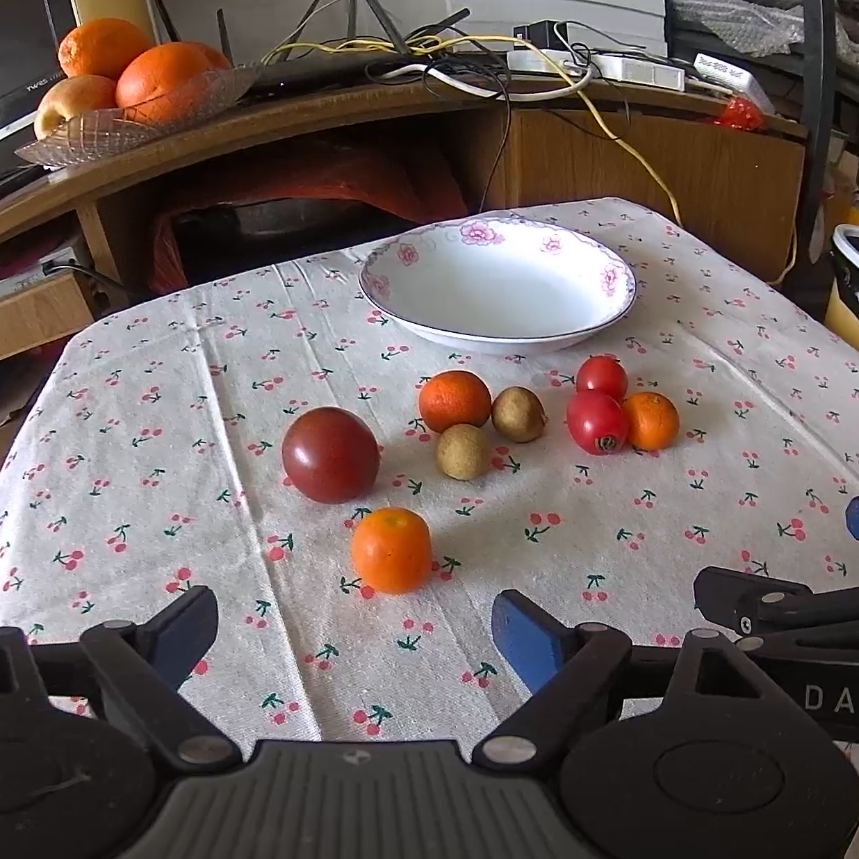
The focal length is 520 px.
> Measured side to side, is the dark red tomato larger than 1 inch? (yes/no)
Yes
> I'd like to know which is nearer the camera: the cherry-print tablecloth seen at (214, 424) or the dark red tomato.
The dark red tomato
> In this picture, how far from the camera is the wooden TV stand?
14.6 inches
